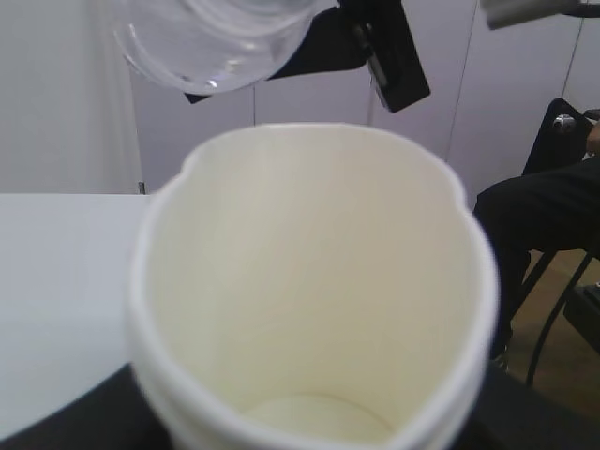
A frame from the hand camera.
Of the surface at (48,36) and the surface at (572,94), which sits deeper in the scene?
surface at (572,94)
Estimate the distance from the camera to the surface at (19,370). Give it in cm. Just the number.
26.1
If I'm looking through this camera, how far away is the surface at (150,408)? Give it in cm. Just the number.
7.2
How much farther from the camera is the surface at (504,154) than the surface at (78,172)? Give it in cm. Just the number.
59.2
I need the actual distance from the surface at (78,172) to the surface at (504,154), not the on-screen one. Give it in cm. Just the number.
135.6
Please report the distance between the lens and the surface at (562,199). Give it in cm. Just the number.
98.4
